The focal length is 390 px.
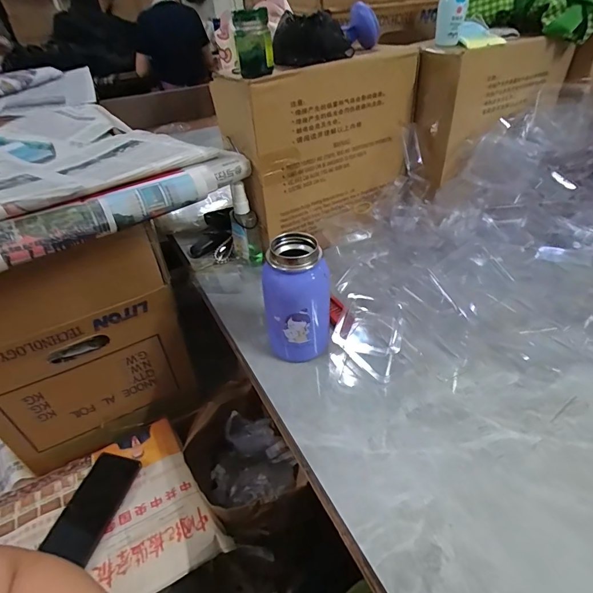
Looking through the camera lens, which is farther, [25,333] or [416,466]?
[25,333]

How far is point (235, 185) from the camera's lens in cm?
55.9

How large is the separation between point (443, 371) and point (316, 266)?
0.198 meters

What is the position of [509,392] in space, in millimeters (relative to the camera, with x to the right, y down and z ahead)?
(231, 104, 423)

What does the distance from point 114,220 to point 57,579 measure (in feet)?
1.129

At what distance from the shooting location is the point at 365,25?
1.866 ft

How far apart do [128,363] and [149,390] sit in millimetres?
85

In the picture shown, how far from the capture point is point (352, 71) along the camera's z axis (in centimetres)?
53.6

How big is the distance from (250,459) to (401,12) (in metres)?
0.918

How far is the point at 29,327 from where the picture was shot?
21.65 inches

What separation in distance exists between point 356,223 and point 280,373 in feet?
1.016

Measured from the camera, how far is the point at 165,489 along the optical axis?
63.6 centimetres

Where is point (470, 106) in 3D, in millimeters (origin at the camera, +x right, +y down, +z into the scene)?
(264, -288, 591)

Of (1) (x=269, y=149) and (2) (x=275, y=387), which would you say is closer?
(2) (x=275, y=387)

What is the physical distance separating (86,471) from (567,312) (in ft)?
2.521

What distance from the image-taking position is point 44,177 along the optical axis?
580 millimetres

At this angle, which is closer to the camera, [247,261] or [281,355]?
[281,355]

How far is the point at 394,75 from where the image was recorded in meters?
0.572

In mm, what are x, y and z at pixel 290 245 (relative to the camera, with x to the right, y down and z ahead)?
(-7, -55, 428)

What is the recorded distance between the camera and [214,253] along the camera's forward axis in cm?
66.5

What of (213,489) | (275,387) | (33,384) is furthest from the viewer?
(213,489)

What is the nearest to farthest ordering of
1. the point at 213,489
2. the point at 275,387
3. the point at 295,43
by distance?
1. the point at 275,387
2. the point at 295,43
3. the point at 213,489

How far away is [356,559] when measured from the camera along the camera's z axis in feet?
1.039
